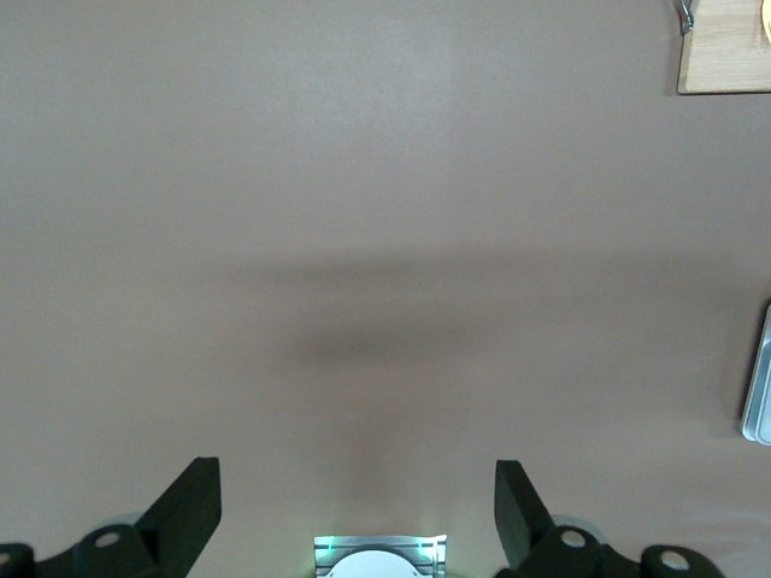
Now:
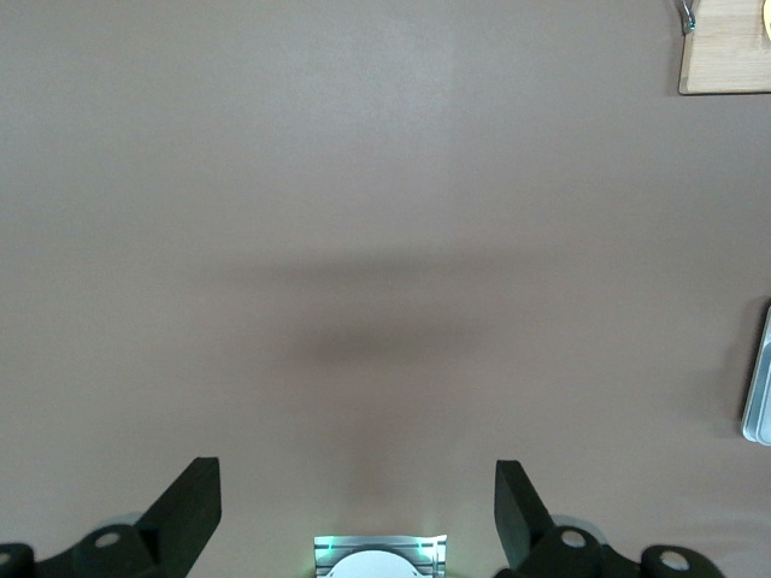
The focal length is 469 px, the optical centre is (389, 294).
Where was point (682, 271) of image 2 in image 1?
[681, 271]
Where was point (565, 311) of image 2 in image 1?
[564, 311]
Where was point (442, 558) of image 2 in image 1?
[442, 558]
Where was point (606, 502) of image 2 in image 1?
[606, 502]
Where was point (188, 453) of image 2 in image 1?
[188, 453]
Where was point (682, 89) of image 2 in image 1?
[681, 89]
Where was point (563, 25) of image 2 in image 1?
[561, 25]
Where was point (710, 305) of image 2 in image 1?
[709, 304]
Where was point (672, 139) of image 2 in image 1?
[671, 138]
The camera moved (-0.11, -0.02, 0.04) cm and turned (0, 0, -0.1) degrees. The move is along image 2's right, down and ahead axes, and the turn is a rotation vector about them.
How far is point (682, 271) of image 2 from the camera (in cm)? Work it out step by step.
Same point in image 1: (681, 271)
Lens distortion: small
Without the rotation = (681, 271) rotated by (0, 0, 0.1) degrees = (681, 272)
Parallax in x = 681 − 682 = -1 px, too small to triangulate
Depth by eye ≈ 57.1 cm
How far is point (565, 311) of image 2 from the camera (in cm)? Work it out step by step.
Same point in image 1: (564, 311)
Lens distortion: small
Without the rotation = (564, 311) rotated by (0, 0, 0.1) degrees = (564, 311)
Parallax in x = 564 − 565 = -1 px, too small to triangulate
Depth by eye ≈ 58.5 cm
